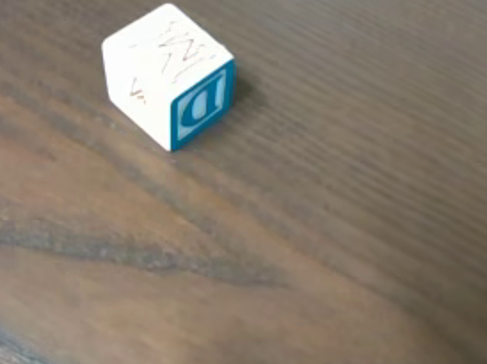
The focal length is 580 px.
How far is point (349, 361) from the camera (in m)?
0.187
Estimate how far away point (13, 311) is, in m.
0.168
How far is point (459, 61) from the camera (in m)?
0.255
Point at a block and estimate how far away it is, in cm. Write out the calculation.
Position in the image: (167, 66)
Edge pixels: (122, 28), (215, 121)
Size in the image = √((215 - 122)² + (121 - 28)²) = 132 px
Physical size ≈ 4.2 cm
Distance from the camera = focal length × physical size / size in the image = 580 × 4.2 / 132 = 18.5 cm
